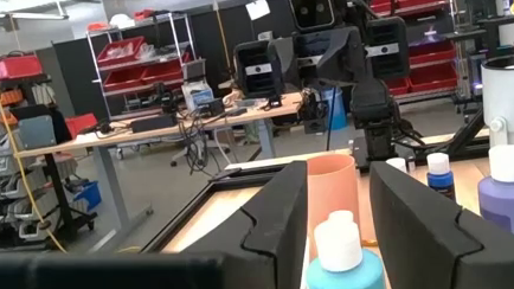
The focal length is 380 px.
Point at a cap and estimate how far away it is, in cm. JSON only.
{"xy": [508, 158], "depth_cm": 29.9}
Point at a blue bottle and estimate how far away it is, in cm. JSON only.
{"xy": [345, 271], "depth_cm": 23.0}
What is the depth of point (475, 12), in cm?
448.5
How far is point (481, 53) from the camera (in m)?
4.229
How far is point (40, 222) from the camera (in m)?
2.521
